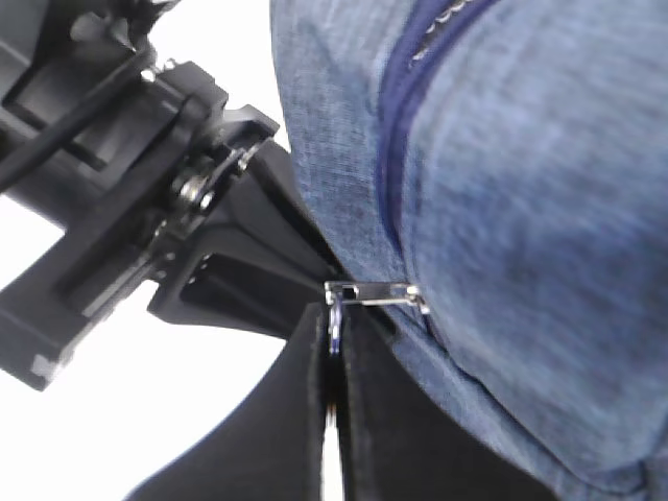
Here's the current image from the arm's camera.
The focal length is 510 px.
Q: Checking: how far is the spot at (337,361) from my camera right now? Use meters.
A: About 0.10 meters from the camera.
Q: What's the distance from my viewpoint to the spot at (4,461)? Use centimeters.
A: Estimated at 36 centimeters.
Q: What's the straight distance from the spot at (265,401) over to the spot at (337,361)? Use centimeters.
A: Estimated: 3 centimeters.
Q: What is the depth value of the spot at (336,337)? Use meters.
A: About 0.10 meters.
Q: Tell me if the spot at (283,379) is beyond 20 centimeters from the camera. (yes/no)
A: no
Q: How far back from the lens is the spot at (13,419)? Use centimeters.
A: I'd say 39 centimeters.
